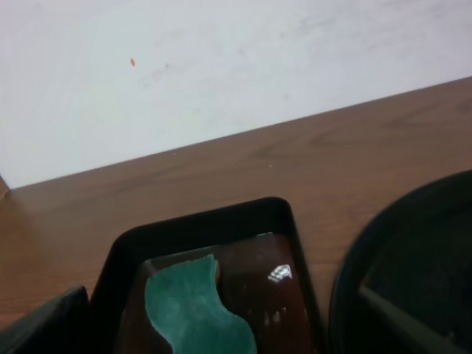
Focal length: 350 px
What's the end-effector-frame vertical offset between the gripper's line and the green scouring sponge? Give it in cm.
down: 13.6 cm
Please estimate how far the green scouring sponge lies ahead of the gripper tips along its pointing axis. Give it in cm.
about 10.4 cm
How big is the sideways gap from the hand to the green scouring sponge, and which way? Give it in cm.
left: 0.7 cm
